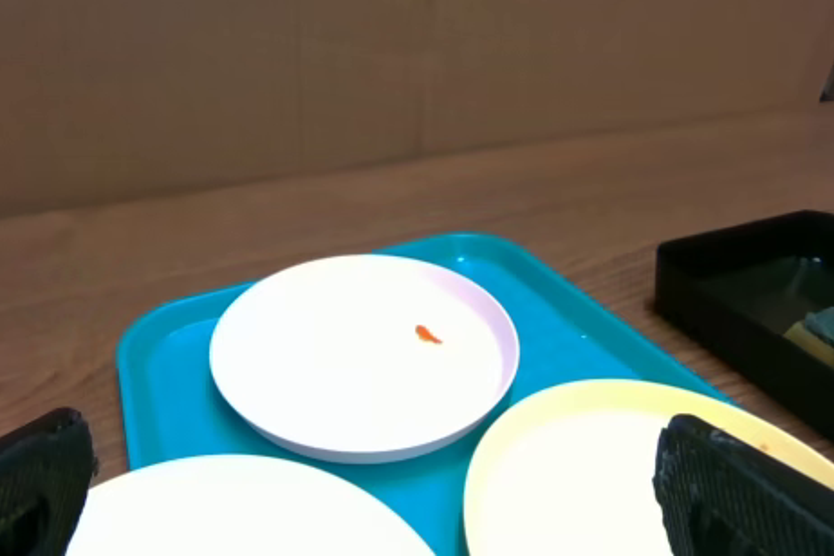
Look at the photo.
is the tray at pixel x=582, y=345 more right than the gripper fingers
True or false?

True.

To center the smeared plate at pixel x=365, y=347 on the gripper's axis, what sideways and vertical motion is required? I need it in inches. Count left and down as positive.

+0.2, +6.3

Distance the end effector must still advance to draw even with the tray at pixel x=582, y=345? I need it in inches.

9.5

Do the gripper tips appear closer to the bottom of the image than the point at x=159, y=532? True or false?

False.

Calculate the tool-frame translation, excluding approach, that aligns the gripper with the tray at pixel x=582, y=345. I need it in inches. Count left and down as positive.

-5.4, +6.4

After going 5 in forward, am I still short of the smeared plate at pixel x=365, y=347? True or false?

True.

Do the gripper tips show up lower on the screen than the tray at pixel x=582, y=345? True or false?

True.

